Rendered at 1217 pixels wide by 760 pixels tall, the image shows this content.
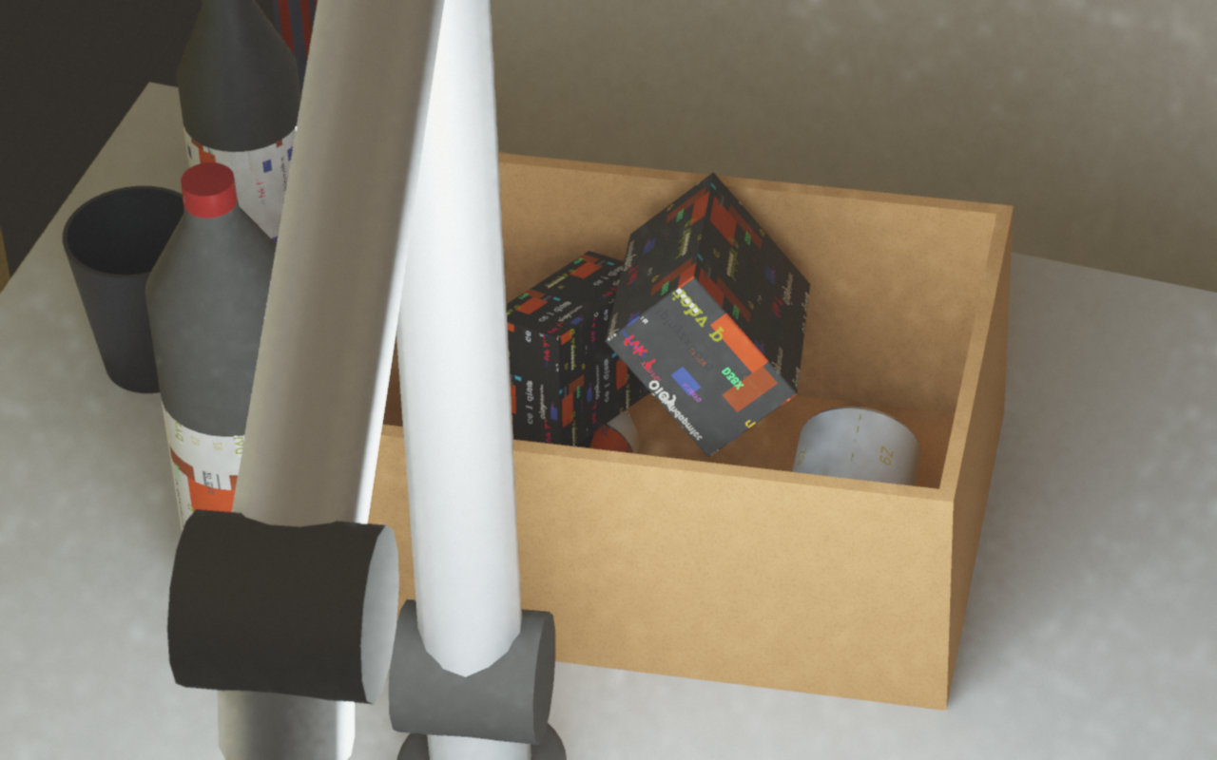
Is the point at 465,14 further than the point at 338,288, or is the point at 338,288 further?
the point at 465,14

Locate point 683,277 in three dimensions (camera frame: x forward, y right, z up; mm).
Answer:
(2204, 42, 58)

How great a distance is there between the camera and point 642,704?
228.2 centimetres

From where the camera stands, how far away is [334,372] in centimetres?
162.9

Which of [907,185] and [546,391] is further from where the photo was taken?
[907,185]

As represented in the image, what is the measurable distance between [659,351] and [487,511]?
0.202m

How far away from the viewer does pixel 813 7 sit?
2.930 metres

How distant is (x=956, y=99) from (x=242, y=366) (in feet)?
2.948

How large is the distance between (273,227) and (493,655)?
469 millimetres

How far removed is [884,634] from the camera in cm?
223.7

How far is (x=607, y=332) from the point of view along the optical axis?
2.328 m

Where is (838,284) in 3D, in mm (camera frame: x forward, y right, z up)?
(2401, 142, 59)

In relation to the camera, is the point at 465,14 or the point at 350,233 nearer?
the point at 350,233

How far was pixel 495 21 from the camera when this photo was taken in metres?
3.048

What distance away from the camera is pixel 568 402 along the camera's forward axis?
2.314 meters

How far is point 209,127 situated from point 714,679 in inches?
18.83

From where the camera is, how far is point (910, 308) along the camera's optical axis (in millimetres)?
2402
